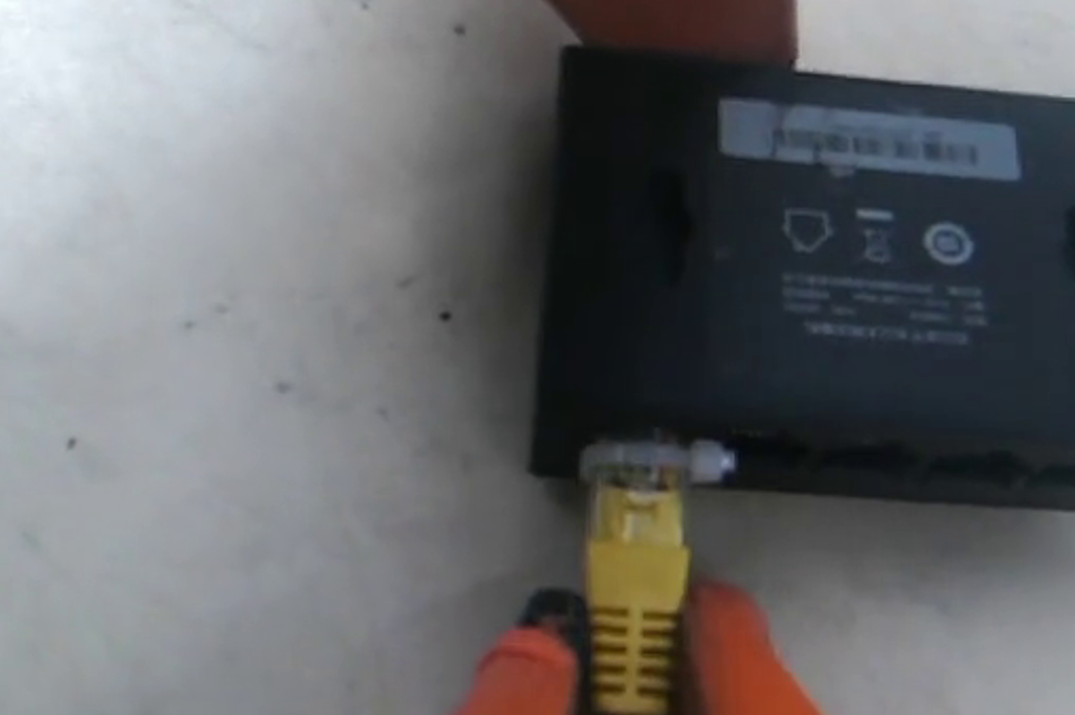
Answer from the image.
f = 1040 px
Physically, the white label at pixel (936, 147) is about 39 millimeters in length.
Measured from the camera, the black network box is 123 millimeters away.
